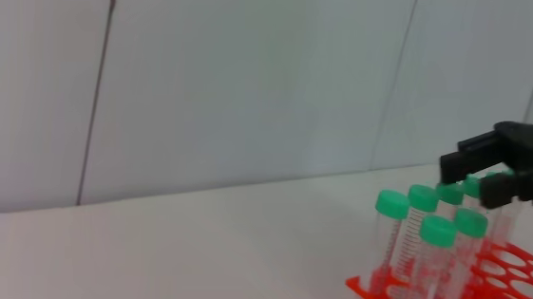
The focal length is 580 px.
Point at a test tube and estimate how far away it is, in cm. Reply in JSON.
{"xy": [438, 231], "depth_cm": 35.2}
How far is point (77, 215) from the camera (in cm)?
48.9
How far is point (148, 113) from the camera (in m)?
0.545
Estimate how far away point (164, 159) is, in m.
0.570
